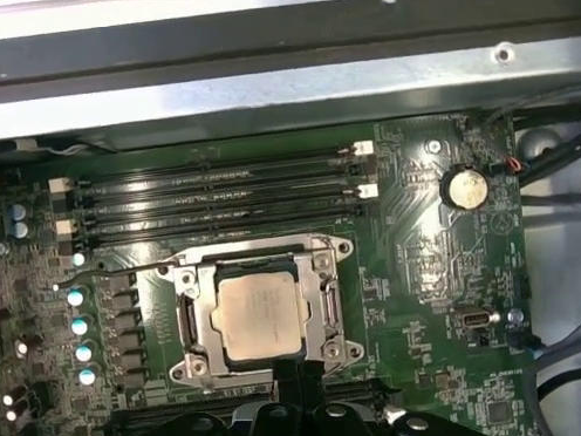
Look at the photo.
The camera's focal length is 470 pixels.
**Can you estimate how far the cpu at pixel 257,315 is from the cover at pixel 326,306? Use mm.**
36mm.

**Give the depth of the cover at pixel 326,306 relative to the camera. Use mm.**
241mm.

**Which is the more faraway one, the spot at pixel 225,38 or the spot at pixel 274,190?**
The spot at pixel 274,190.

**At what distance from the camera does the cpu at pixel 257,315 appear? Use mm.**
237mm.

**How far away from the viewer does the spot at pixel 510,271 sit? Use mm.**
254mm.

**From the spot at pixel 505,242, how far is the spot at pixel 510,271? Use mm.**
16mm.

